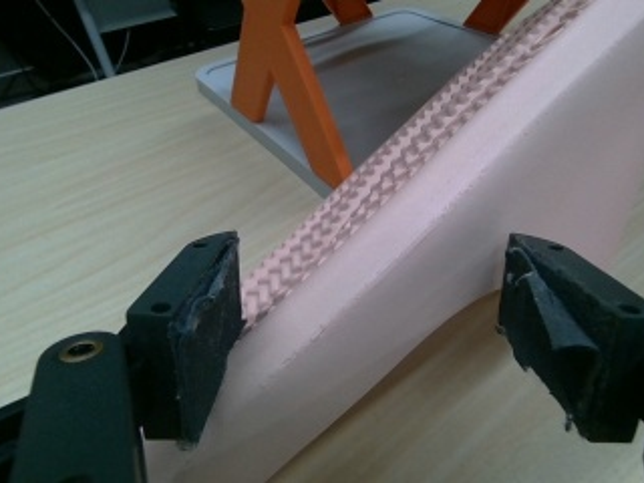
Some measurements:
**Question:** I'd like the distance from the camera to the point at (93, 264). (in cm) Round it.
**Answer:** The point at (93, 264) is at a depth of 22 centimetres.

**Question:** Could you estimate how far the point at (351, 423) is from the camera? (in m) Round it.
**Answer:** The point at (351, 423) lies at roughly 0.15 metres from the camera.

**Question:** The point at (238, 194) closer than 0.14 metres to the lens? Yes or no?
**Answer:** No

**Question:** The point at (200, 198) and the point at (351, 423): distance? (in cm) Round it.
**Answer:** The distance separating the point at (200, 198) and the point at (351, 423) is roughly 16 centimetres.

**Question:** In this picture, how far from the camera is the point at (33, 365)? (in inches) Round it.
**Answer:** The range from the camera to the point at (33, 365) is 7 inches.

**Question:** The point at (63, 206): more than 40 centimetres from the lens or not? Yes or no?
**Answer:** No

